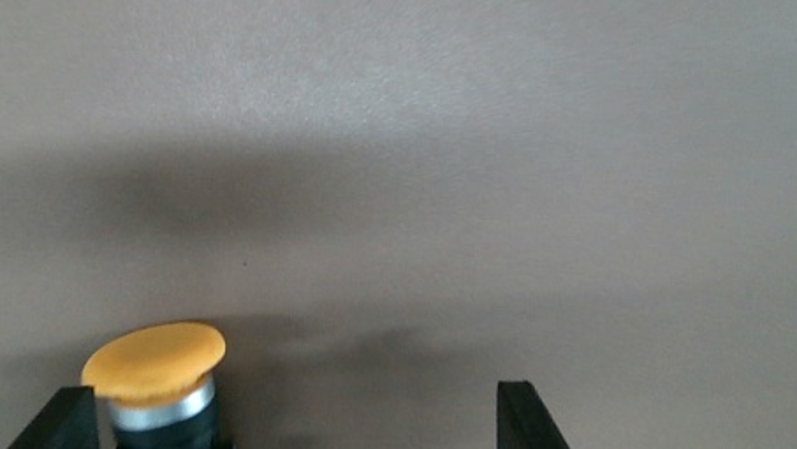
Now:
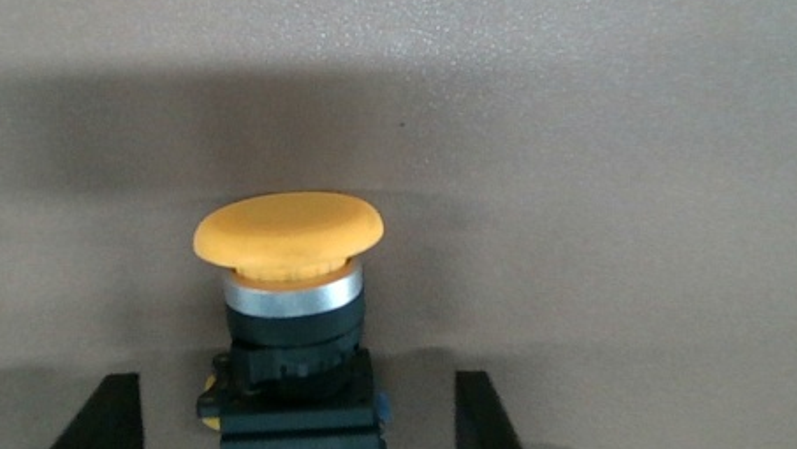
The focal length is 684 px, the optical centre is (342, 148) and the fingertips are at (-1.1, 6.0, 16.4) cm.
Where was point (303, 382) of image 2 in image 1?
out of view
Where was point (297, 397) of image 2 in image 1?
out of view
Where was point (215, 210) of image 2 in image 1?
[101, 346]
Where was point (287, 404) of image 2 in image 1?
out of view
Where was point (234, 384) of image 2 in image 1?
out of view
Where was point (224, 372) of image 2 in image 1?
out of view
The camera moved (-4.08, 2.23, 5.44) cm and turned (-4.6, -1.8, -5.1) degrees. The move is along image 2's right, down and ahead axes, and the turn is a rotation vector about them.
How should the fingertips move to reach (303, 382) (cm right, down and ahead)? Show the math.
Match in image 1: out of view, so can't triangulate
Estimated depth: about 14.4 cm
Right of the camera = (x - centre x) * depth / focal length = (303 - 342) * 14.4 / 684 = -0.8 cm
Down from the camera = (y - centre y) * depth / focal length = (382 - 148) * 14.4 / 684 = 4.9 cm
Offset = (right, down, depth) - fingertips = (-0.8, 4.9, 14.4) - (-1.1, 6.0, 16.4) = (0.3, -1.1, -2.0) cm
Would the fingertips close on that exact spot? maybe
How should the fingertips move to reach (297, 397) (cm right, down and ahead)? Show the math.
Match in image 1: out of view, so can't triangulate
Estimated depth: about 14.5 cm
Right of the camera = (x - centre x) * depth / focal length = (297 - 342) * 14.5 / 684 = -1.0 cm
Down from the camera = (y - centre y) * depth / focal length = (397 - 148) * 14.5 / 684 = 5.3 cm
Offset = (right, down, depth) - fingertips = (-1.0, 5.3, 14.5) - (-1.1, 6.0, 16.4) = (0.1, -0.7, -1.9) cm
Would the fingertips close on that exact spot? yes
